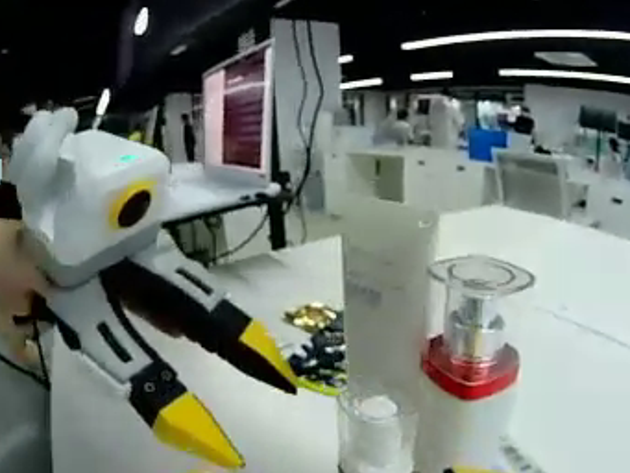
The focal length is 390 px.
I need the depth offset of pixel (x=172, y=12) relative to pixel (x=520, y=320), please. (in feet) 0.9
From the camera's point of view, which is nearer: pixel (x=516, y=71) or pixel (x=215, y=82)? pixel (x=215, y=82)
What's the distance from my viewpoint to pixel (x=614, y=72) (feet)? 12.6
